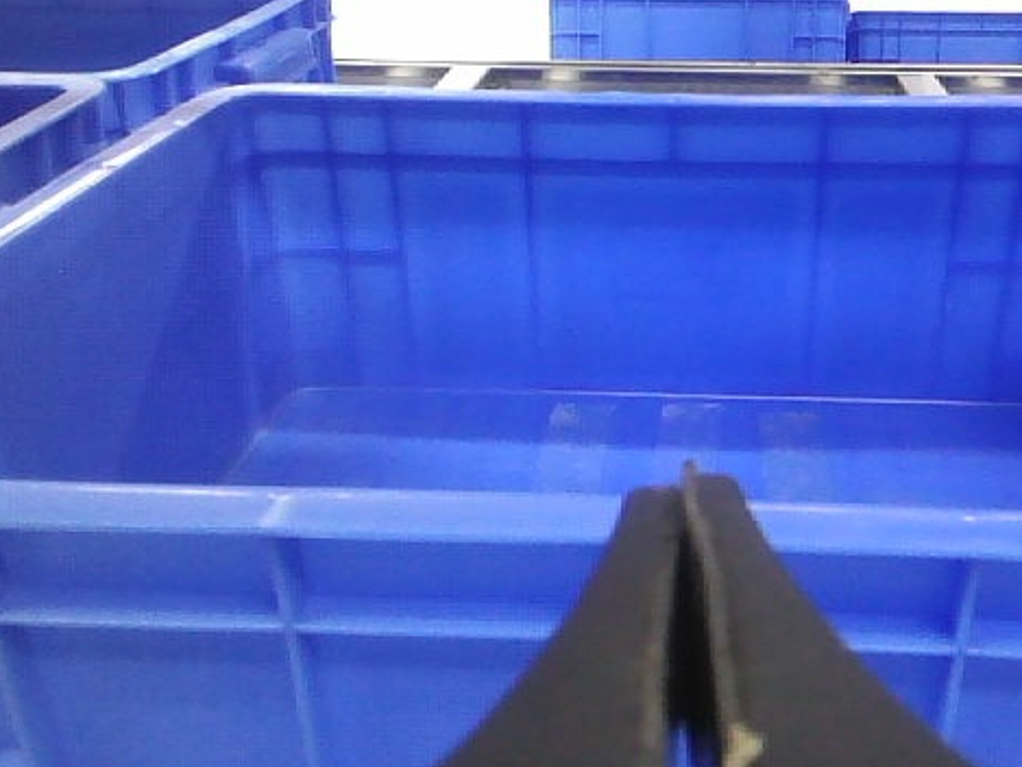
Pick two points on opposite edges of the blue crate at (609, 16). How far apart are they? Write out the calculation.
Actual span ≈ 42.3 cm
Edges: (551, 16), (845, 21)
Span in pixels = √((845 - 551)² + (21 - 16)²) = 294 px
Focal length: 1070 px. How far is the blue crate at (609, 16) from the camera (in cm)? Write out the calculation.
Depth = focal length × actual span / span in pixels = 1070 × 42.3 / 294 = 153.9 cm
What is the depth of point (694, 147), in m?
0.502
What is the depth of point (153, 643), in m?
0.230
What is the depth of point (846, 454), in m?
0.516
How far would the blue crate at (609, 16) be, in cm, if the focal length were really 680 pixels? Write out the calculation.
Depth = focal length × actual span / span in pixels = 680 × 42.3 / 294 = 97.8 cm
